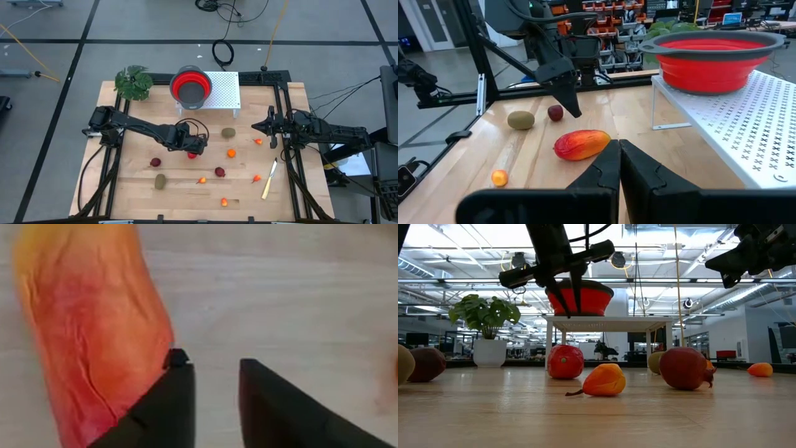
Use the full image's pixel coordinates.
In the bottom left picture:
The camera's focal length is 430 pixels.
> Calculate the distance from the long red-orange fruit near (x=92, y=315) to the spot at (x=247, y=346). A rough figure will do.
11 cm
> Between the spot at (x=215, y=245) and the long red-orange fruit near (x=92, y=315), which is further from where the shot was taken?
the spot at (x=215, y=245)
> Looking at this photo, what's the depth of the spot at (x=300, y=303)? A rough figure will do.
24 cm
